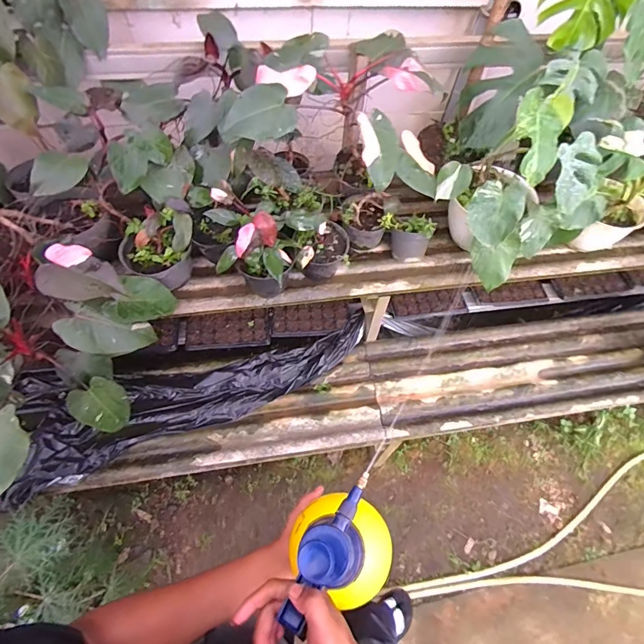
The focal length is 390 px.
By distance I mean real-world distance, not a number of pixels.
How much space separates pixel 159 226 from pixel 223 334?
17.82 inches

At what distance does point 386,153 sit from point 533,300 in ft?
3.032

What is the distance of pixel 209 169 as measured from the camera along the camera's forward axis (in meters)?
1.086

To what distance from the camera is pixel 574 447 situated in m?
1.631

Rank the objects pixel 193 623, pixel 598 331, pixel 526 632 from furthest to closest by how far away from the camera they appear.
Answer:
pixel 598 331
pixel 526 632
pixel 193 623

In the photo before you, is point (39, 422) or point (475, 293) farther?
point (475, 293)

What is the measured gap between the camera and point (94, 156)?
92.9 cm

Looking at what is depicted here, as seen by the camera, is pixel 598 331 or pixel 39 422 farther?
pixel 598 331

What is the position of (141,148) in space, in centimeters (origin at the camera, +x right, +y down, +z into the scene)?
(-43.3, -41.7, 94.4)

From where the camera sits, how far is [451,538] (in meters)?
1.465

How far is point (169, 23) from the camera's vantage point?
1.236 meters

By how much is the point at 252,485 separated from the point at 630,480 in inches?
60.66

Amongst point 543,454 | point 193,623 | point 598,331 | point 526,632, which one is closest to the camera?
point 193,623

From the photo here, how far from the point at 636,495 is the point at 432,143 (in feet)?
5.220

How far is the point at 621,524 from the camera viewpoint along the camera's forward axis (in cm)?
150.7

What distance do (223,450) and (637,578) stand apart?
154.6 centimetres

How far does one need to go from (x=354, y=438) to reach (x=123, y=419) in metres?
0.670

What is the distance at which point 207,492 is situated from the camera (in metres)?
1.491

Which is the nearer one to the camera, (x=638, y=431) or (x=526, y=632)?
(x=526, y=632)

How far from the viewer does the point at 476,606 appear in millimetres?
1329

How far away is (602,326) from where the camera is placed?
145.9 cm

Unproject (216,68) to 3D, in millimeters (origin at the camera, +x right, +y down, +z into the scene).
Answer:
(-280, -676, 1044)

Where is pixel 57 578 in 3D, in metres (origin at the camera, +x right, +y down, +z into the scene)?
(-0.574, 0.557, 0.854)
